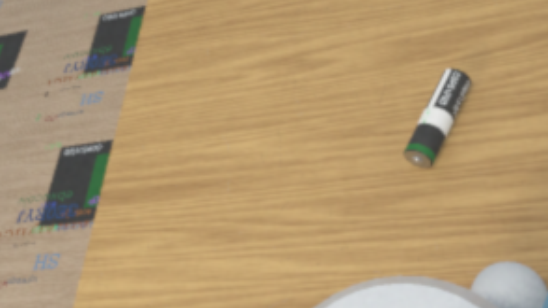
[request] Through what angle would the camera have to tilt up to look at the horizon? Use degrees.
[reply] 50
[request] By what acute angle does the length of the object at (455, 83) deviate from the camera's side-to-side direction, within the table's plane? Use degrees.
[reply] 61
